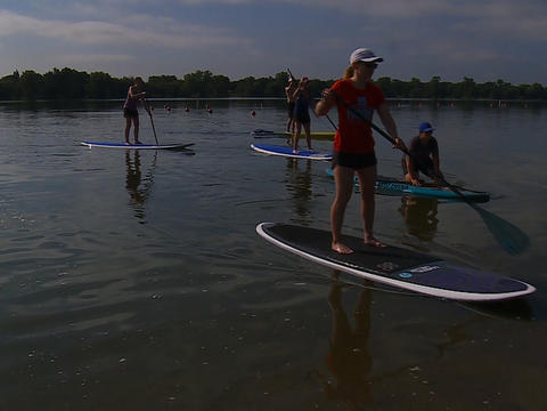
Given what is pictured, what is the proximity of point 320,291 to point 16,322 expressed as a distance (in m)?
2.78

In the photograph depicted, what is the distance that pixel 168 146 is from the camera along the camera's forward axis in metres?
16.1

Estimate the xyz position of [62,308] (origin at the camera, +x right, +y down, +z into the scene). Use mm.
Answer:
(-1950, 951, 4574)

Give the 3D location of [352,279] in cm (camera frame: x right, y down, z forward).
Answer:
(84, 78, 524)

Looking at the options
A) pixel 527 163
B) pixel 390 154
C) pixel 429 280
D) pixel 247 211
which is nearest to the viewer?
pixel 429 280

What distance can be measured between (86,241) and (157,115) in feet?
116

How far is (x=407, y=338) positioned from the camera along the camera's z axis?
4.01 m

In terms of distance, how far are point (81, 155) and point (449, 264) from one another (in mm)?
12660

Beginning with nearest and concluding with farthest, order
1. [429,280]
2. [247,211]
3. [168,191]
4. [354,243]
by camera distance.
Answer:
[429,280] → [354,243] → [247,211] → [168,191]

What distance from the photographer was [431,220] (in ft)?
25.7

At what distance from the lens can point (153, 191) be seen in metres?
9.97

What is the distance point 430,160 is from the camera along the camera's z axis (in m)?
9.46

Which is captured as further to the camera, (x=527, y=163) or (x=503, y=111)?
(x=503, y=111)

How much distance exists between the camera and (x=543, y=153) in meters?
16.4

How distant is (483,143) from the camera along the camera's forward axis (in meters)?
20.0

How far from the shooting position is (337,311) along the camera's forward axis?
14.8 ft

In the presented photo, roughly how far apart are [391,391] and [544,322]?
185cm

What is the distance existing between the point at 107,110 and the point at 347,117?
169 feet

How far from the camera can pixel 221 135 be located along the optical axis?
76.7ft

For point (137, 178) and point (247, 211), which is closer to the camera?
point (247, 211)

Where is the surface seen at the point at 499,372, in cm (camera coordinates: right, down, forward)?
(161, 119, 353)

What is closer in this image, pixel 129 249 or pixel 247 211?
pixel 129 249

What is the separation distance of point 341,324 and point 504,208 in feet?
18.7
